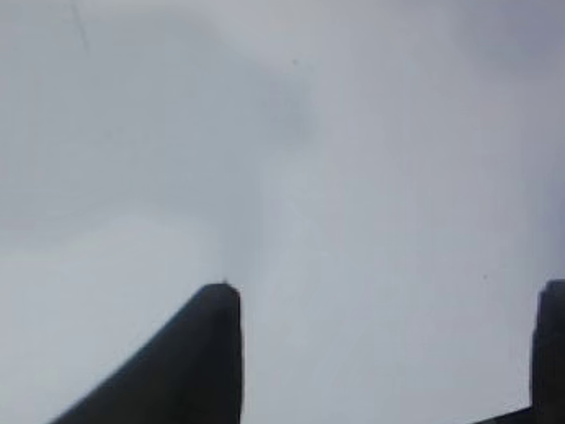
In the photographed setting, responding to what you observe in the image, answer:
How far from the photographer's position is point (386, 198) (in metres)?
0.25

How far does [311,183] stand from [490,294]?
67 millimetres

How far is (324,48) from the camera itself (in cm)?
23.8

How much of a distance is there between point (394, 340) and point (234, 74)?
96 mm

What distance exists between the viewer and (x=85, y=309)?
0.25m

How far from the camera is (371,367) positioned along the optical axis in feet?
0.84

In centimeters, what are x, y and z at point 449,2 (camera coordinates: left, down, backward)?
(-5.1, -6.4, -23.6)

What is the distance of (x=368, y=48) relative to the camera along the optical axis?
238mm

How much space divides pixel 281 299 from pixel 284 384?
0.03 m

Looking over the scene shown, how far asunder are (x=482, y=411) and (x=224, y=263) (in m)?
0.09

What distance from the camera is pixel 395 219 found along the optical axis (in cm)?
24.8

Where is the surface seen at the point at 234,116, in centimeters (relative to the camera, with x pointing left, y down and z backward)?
(1.4, -2.9, -24.2)

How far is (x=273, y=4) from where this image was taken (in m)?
0.24

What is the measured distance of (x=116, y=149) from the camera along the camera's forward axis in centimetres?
24.4

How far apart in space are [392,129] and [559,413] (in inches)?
5.74

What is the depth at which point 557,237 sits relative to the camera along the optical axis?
0.816ft

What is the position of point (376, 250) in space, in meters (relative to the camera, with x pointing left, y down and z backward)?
(-0.029, 0.012, -0.250)

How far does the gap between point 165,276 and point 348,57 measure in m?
0.09
